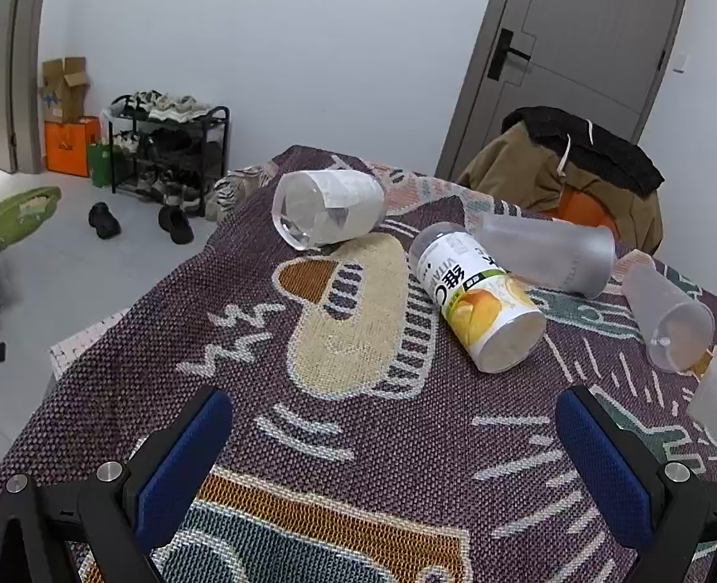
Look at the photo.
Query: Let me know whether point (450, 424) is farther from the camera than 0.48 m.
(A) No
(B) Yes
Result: (A) No
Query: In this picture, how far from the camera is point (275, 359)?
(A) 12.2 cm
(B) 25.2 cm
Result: (B) 25.2 cm
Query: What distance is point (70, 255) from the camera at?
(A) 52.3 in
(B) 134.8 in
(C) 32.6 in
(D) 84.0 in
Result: (A) 52.3 in
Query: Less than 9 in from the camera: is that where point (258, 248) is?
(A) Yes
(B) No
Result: (B) No
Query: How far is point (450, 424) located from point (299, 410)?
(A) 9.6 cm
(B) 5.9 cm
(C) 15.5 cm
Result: (A) 9.6 cm
